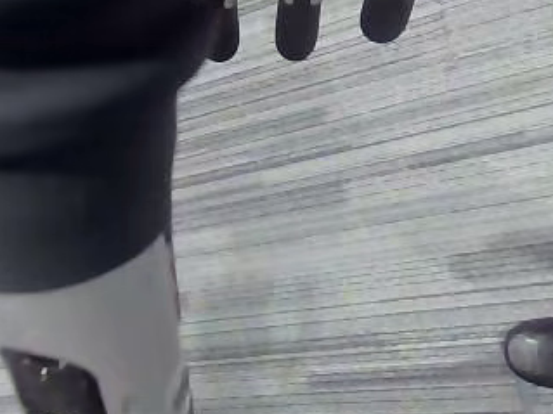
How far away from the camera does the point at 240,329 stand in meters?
0.656

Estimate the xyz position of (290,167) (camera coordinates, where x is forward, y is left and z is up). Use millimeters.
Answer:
(655, -17, 51)

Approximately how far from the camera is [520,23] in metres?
0.605

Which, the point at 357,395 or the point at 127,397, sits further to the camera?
the point at 357,395

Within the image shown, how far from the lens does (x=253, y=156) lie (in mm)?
671

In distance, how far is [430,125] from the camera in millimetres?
618

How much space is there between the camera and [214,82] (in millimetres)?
699

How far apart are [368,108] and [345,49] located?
0.081m

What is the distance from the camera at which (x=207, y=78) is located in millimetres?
702

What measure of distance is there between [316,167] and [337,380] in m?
0.248

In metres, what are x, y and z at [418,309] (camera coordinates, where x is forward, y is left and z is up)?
(0.600, -0.154, -0.111)

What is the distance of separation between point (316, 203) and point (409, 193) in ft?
0.351

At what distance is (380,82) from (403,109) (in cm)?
4.3

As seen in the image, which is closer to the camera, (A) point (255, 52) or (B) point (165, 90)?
(B) point (165, 90)

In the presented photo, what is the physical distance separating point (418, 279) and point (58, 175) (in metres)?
0.592

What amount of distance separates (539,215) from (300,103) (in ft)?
0.955

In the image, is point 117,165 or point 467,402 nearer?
point 117,165

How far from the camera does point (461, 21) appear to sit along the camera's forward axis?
0.622 m

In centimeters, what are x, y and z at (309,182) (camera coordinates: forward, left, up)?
(64.7, -3.9, 3.1)

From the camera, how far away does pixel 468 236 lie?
0.594 meters

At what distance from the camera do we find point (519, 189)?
1.933 feet
